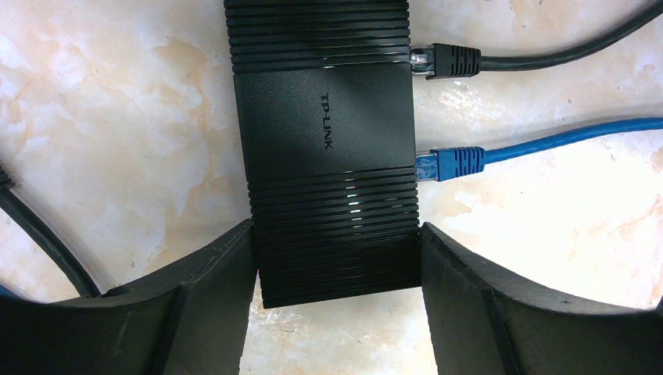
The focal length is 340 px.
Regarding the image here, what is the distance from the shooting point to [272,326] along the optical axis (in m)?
0.16

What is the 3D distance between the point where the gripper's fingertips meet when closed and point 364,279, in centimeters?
2.5

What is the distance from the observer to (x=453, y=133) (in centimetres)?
15.8

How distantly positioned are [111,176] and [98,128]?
0.02 metres

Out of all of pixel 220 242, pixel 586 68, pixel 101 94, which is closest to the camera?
pixel 220 242

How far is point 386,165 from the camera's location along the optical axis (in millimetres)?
129

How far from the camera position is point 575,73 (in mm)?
162

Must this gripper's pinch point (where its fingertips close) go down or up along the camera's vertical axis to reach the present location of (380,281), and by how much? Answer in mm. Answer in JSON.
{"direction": "down", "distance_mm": 18}

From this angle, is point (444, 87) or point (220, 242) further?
point (444, 87)

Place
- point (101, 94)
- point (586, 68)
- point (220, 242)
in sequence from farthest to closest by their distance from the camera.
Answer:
1. point (586, 68)
2. point (101, 94)
3. point (220, 242)

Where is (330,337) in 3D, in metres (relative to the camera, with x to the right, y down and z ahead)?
(-0.003, 0.075, 0.167)

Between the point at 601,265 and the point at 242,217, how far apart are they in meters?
0.19

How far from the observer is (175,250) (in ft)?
0.49

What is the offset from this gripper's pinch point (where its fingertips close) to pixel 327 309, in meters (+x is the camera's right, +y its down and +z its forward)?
(-0.005, 0.040, 0.015)

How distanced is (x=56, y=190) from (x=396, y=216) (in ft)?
0.46

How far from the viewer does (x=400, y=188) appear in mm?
131

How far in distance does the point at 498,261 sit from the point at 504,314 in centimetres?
11.5

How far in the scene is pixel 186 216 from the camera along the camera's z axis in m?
0.15

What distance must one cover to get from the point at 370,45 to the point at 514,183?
0.10 metres

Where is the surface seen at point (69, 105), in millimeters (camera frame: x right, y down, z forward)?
(-108, -33, 135)

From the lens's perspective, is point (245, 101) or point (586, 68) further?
point (586, 68)

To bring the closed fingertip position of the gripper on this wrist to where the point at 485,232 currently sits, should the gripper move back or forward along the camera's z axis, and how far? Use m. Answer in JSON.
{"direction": "forward", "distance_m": 0.020}

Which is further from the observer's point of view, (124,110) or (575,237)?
(575,237)

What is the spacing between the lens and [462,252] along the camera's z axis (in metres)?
0.10

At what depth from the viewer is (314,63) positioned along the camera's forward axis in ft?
0.39

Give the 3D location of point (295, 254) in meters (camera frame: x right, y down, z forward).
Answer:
(-0.016, 0.025, 0.129)

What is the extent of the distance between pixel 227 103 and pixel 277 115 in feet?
0.12
